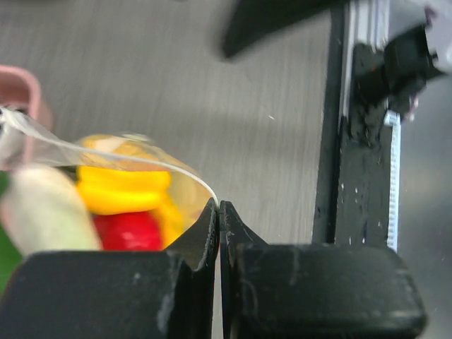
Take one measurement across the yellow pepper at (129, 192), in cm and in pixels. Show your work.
True size: about 8.0 cm
Edge pixels: (77, 189), (165, 195)
Size in pixels = sqrt((165 - 77)^2 + (195 - 189)^2) = 88 px
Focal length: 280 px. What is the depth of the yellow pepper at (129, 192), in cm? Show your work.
Depth = focal length * true size / size in pixels = 280 * 8.0 / 88 = 25.5 cm
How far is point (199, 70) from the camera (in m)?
0.444
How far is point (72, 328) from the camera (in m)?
0.028
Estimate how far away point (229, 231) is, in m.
0.100
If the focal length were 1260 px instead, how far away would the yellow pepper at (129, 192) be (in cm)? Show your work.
Depth = focal length * true size / size in pixels = 1260 * 8.0 / 88 = 114.5 cm
